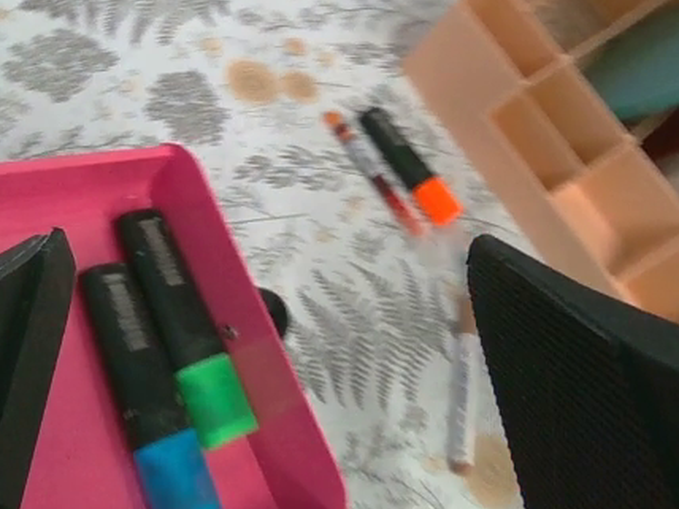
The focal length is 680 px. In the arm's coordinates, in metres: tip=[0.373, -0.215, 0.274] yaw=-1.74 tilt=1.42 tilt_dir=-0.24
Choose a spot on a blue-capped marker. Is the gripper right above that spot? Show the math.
Blue-capped marker: pixel (148, 401)
Where the gripper would land: (121, 376)
Offset right in the picture ~ 0.011 m
Offset up in the picture ~ -0.008 m
Picture right, in the arm's axes = (cos(yaw), sin(yaw)) = (cos(-1.74), sin(-1.74)) = (-0.168, -0.986)
Picture up, in the arm's axes = (-sin(yaw), cos(yaw)) = (0.986, -0.168)
Move = offset right * picture right + offset up * picture up = 0.011 * (-0.168, -0.986) + (-0.008) * (0.986, -0.168) = (-0.010, -0.010) m
New position = tip + move = (0.373, -0.215) + (-0.010, -0.010) = (0.363, -0.225) m
Length of the move = sqrt((-0.010)**2 + (-0.010)**2) = 0.014 m
Lined up (within 0.02 m)? 0.014 < 0.02, so yes
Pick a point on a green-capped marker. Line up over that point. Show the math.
Green-capped marker: pixel (191, 332)
Where the gripper would land: (121, 376)
Offset right in the picture ~ 0.028 m
Offset up in the picture ~ 0.021 m
Picture right, in the arm's axes = (cos(yaw), sin(yaw)) = (cos(-1.74), sin(-1.74)) = (-0.168, -0.986)
Picture up, in the arm's axes = (-sin(yaw), cos(yaw)) = (0.986, -0.168)
Move = offset right * picture right + offset up * picture up = 0.028 * (-0.168, -0.986) + 0.021 * (0.986, -0.168) = (0.016, -0.031) m
New position = tip + move = (0.373, -0.215) + (0.016, -0.031) = (0.389, -0.246) m
Length of the move = sqrt(0.016**2 + (-0.031)**2) = 0.035 m
Lined up before moving (within 0.02 m)? 0.035 >= 0.02, so no
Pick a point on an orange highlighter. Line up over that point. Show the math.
Orange highlighter: pixel (413, 175)
Where the gripper would land: (121, 376)
Offset right in the picture ~ 0.227 m
Offset up in the picture ~ 0.194 m
Picture right, in the arm's axes = (cos(yaw), sin(yaw)) = (cos(-1.74), sin(-1.74)) = (-0.168, -0.986)
Picture up, in the arm's axes = (-sin(yaw), cos(yaw)) = (0.986, -0.168)
Move = offset right * picture right + offset up * picture up = 0.227 * (-0.168, -0.986) + 0.194 * (0.986, -0.168) = (0.153, -0.256) m
New position = tip + move = (0.373, -0.215) + (0.153, -0.256) = (0.526, -0.471) m
Length of the move = sqrt(0.153**2 + (-0.256)**2) = 0.298 m
Lined up before moving (within 0.02 m)? 0.298 >= 0.02, so no
